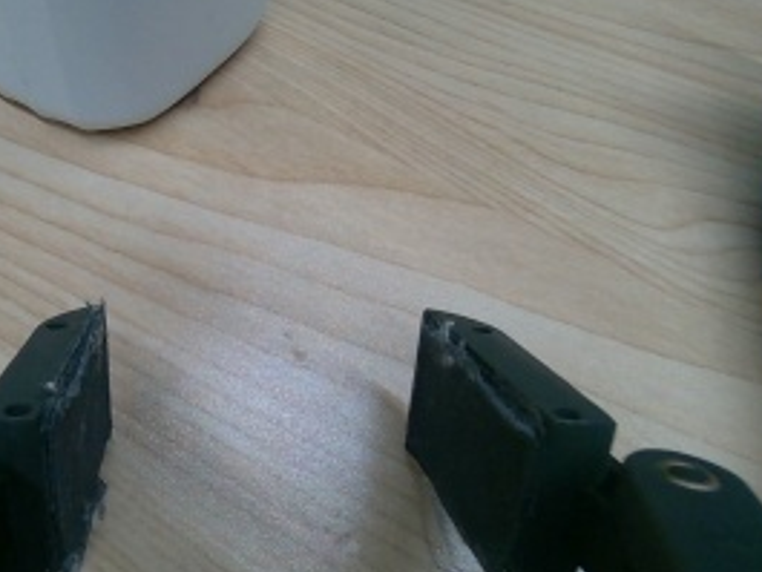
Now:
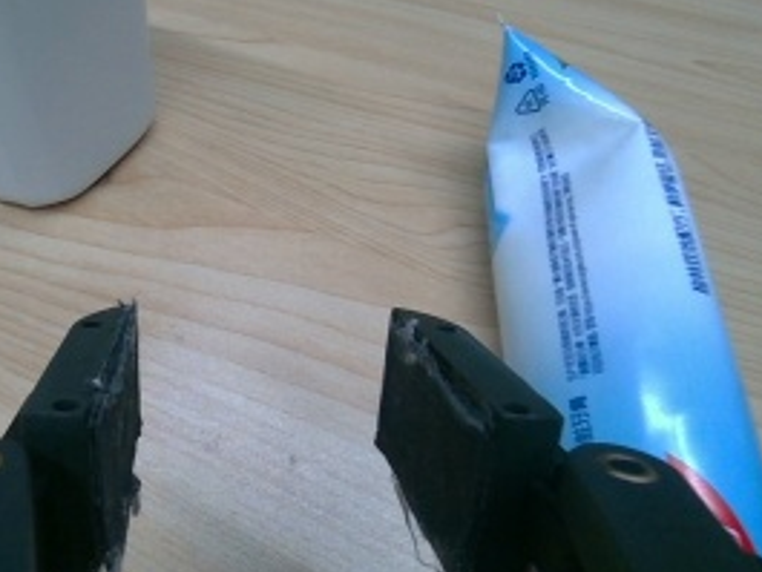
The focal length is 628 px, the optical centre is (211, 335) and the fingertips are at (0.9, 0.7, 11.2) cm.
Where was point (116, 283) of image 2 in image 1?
[205, 257]
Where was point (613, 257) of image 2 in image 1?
out of view
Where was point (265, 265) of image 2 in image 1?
[424, 252]
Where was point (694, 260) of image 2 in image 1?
out of view
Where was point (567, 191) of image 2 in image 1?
out of view
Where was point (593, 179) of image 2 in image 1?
out of view
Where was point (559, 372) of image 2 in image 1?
out of view
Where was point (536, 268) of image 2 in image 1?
out of view
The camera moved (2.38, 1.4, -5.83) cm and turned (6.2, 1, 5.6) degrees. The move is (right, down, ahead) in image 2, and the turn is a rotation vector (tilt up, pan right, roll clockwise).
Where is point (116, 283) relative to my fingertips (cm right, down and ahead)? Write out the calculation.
Same point in image 1: (205, 257)
Lens distortion: small
With the camera's turn undone = (205, 257) rotated by (-6.2, -1, -5.6) degrees = (190, 327)
Parallax in x = 190 - 116 = 74 px
Pixels from centre = 190 - 211 = -21 px
Depth = (focal length × move right - pixels from centre × move ahead) / parallax = (628 × 2.38 - (-21) × (-5.83)) / 74 = (1494.64 - 122.43) / 74 = 1372.21 / 74 = 18.5 cm
Right of the camera = (x - centre x) × depth / focal length = (116 - 211) × 18.5 / 628 = -2.8 cm
Down from the camera = (y - centre y) × depth / focal length = (283 - 335) × 18.5 / 628 = -1.5 cm
From the fingertips = (right, down, depth) - fingertips = (-2.8, -1.5, 18.5) - (0.9, 0.7, 11.2) = (-3.7, -2.2, 7.3) cm
Between the fingers? no
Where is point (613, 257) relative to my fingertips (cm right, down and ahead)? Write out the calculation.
Same point in image 1: out of view, so can't triangulate
Depth ≈ 13.7 cm
Right of the camera = (x - centre x) × depth / focal length = (613 - 211) × 13.7 / 628 = 8.8 cm
Down from the camera = (y - centre y) × depth / focal length = (257 - 335) × 13.7 / 628 = -1.7 cm
From the fingertips = (right, down, depth) - fingertips = (8.8, -1.7, 13.7) - (0.9, 0.7, 11.2) = (7.9, -2.4, 2.5) cm
Between the fingers? no
